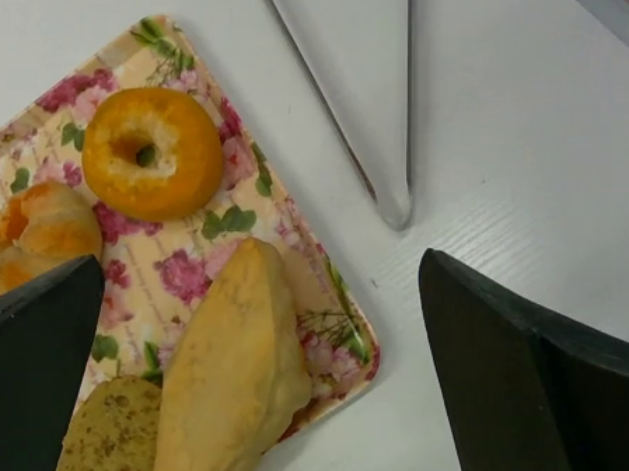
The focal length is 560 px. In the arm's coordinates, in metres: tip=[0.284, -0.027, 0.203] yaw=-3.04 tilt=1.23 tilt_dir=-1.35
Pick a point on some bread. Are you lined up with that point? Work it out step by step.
Bread: pixel (237, 380)
Where the gripper would land if lowered straight down: (370, 327)
Gap right in the image ≈ -0.059 m
Gap up in the image ≈ -0.026 m
Image right, in the arm's axes = (cos(yaw), sin(yaw)) = (cos(-3.04), sin(-3.04)) = (-0.995, -0.101)
Image up, in the arm's axes = (-sin(yaw), cos(yaw)) = (0.101, -0.995)
Move = gap right × image right + gap up × image up = -0.059 × (-0.995, -0.101) + (-0.026) × (0.101, -0.995) = (0.056, 0.032) m
New position = tip + move = (0.284, -0.027) + (0.056, 0.032) = (0.340, 0.005) m
Length of the move = √(0.056² + 0.032²) = 0.064 m
Lined up (within 0.02 m)? 0.064 ≥ 0.02, so no
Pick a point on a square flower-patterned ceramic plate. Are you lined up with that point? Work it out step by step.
Square flower-patterned ceramic plate: pixel (161, 268)
Where the gripper would land if lowered straight down: (370, 327)
Gap right in the image ≈ -0.132 m
Gap up in the image ≈ 0.044 m
Image right, in the arm's axes = (cos(yaw), sin(yaw)) = (cos(-3.04), sin(-3.04)) = (-0.995, -0.101)
Image up, in the arm's axes = (-sin(yaw), cos(yaw)) = (0.101, -0.995)
Move = gap right × image right + gap up × image up = -0.132 × (-0.995, -0.101) + 0.044 × (0.101, -0.995) = (0.136, -0.030) m
New position = tip + move = (0.284, -0.027) + (0.136, -0.030) = (0.420, -0.057) m
Length of the move = √(0.136² + (-0.030)²) = 0.139 m
Lined up (within 0.02 m)? 0.139 ≥ 0.02, so no
